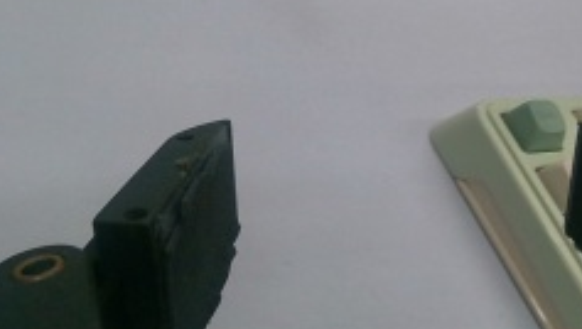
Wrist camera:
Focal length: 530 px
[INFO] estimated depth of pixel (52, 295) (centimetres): 6.5
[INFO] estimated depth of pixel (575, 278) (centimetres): 15.7
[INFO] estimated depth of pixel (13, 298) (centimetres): 6.5
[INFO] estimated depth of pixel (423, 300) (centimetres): 17.0
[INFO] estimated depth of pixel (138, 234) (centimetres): 7.0
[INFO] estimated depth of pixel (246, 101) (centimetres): 21.8
